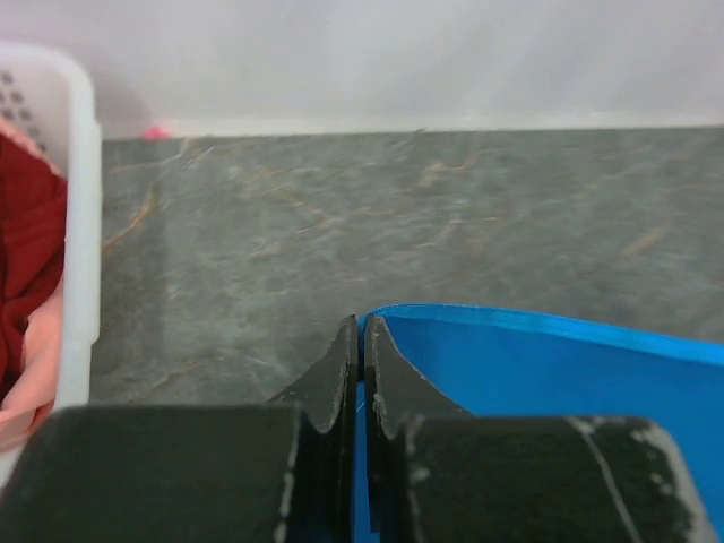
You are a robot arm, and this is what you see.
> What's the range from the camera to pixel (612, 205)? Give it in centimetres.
Roughly 50.3 centimetres from the viewpoint.
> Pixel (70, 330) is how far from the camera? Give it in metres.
0.226 metres or so.
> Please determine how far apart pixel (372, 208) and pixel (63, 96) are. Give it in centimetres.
roughly 25.3 centimetres
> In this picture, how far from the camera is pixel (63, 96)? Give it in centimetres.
Maybe 30.0 centimetres.
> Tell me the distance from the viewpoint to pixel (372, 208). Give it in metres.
Maybe 0.424 metres.
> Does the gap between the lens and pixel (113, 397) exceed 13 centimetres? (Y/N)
Y
